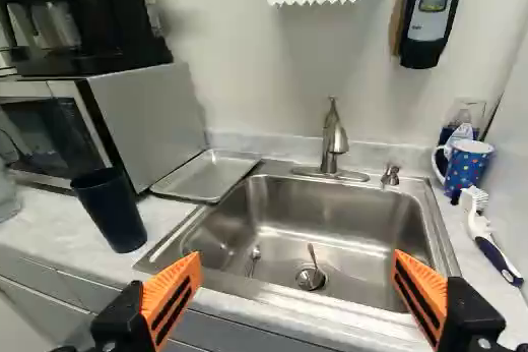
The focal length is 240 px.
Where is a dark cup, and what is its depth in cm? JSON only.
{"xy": [113, 208], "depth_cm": 46.1}
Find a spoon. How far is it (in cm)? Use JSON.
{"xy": [313, 256], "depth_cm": 78.4}
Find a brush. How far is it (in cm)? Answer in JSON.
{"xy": [489, 244], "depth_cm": 48.4}
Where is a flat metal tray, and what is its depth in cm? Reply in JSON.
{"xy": [207, 174], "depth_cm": 81.9}
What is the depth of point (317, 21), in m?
0.676
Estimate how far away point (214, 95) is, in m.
0.875
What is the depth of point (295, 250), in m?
0.806
